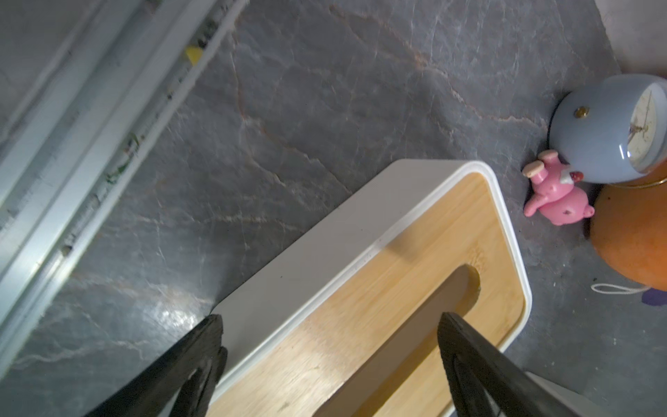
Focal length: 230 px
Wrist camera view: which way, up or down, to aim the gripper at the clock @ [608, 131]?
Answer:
up
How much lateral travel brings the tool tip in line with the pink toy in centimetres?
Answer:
20.8 right
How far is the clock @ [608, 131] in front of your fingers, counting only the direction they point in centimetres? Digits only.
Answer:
13.2
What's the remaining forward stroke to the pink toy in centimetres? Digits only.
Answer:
12.8
